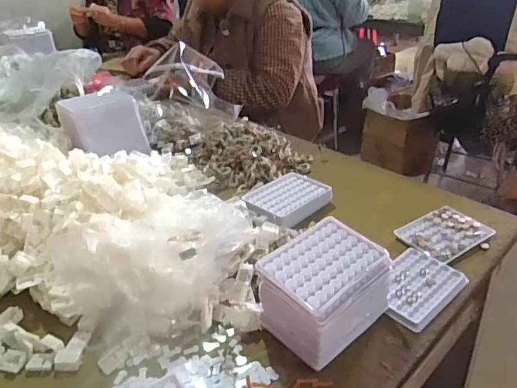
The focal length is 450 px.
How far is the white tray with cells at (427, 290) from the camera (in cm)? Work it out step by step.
Endpoints: (438, 260), (398, 322)
Real size ≈ 9.6 cm
Size in the image = √((438 − 398)² + (322 − 260)²) = 74 px
Depth = focal length × real size ÷ size in the image = 450 × 9.6 ÷ 74 = 58.4 cm
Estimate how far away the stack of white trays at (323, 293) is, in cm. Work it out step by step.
Endpoints: (275, 338), (380, 245)
Real size ≈ 16.2 cm
Size in the image = √((380 − 275)² + (338 − 245)²) = 140 px
Depth = focal length × real size ÷ size in the image = 450 × 16.2 ÷ 140 = 52.1 cm
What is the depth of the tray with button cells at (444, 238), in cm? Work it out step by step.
Endpoints: (393, 231), (495, 233)
Real size ≈ 15.4 cm
Size in the image = √((495 − 393)² + (233 − 231)²) = 102 px
Depth = focal length × real size ÷ size in the image = 450 × 15.4 ÷ 102 = 67.9 cm
